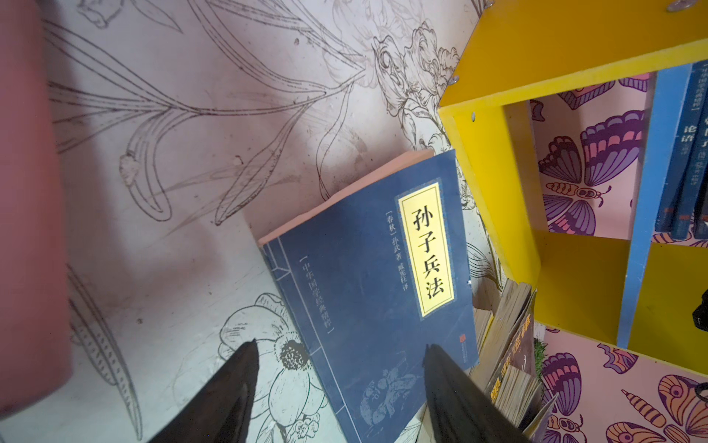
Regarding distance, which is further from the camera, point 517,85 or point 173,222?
point 517,85

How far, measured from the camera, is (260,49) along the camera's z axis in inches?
4.88

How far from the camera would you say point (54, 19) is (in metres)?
0.080

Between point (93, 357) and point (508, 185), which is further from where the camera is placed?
point (508, 185)

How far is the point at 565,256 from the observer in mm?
530

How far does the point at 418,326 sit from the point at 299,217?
4.84 inches

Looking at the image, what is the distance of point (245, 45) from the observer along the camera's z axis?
4.69 inches

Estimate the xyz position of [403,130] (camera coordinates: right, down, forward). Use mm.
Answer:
(53, -67, 206)

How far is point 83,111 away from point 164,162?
2.7 cm

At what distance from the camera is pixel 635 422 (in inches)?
22.64

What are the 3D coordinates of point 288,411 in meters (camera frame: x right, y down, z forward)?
(-0.031, 0.110, 0.150)

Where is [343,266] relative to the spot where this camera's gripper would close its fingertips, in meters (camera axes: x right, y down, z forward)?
(0.003, -0.024, 0.049)

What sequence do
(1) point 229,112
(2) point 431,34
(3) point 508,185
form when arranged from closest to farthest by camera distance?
(1) point 229,112 → (2) point 431,34 → (3) point 508,185

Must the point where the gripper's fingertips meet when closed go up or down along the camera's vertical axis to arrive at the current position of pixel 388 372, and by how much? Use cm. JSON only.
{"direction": "down", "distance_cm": 5.3}

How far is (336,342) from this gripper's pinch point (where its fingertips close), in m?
0.057

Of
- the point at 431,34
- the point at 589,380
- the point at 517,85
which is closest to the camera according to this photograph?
the point at 517,85

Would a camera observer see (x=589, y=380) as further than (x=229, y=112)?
Yes

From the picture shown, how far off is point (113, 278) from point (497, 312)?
0.347 m

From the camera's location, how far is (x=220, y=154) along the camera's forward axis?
0.115m

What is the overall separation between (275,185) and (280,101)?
4.2 centimetres

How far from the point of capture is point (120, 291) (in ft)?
0.313

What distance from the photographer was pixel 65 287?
0.070 m

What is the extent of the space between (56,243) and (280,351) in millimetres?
109

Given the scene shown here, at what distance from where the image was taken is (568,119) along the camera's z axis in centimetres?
46.7

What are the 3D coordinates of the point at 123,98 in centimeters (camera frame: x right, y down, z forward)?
(-8.0, -4.1, 9.2)

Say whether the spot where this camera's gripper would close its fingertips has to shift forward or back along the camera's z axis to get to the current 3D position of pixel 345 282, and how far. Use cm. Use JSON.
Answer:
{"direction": "forward", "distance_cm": 5.2}

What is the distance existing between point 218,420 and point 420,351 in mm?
164
